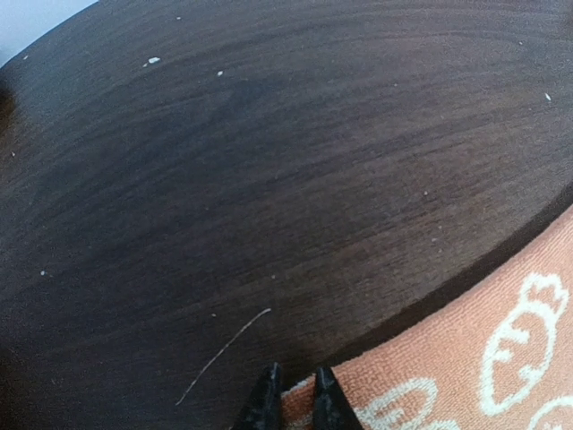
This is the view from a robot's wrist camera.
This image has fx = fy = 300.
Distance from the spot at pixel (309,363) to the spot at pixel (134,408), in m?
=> I get 0.076 m.
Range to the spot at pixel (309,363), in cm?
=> Looks like 10.0 cm.
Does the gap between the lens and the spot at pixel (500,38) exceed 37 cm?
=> no
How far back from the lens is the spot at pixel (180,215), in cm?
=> Estimated at 12.2 cm.
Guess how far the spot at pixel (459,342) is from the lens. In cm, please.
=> 9.3 cm from the camera.
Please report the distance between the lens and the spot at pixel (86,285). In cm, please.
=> 11.5 cm from the camera.
